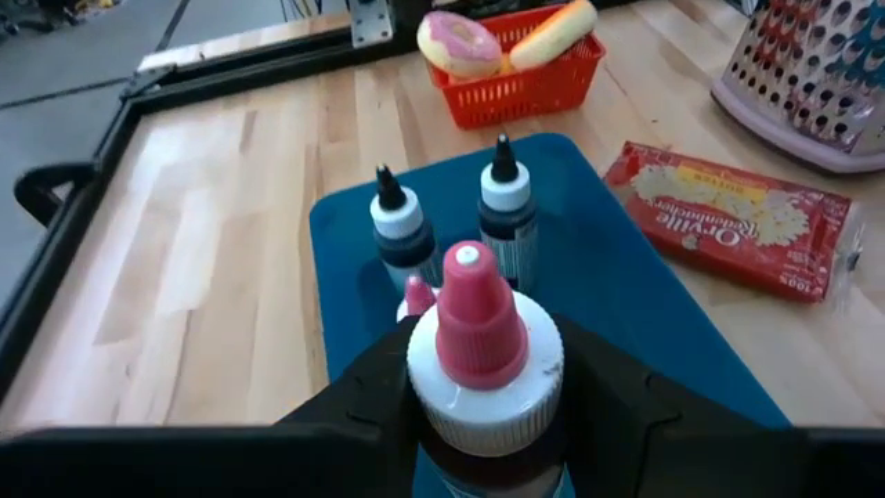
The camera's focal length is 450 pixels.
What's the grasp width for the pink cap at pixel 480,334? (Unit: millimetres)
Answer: roughly 12 millimetres
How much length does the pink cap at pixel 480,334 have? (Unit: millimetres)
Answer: I make the pink cap at pixel 480,334 about 25 millimetres.
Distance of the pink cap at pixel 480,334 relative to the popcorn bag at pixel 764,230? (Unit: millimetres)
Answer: Looks like 312 millimetres.
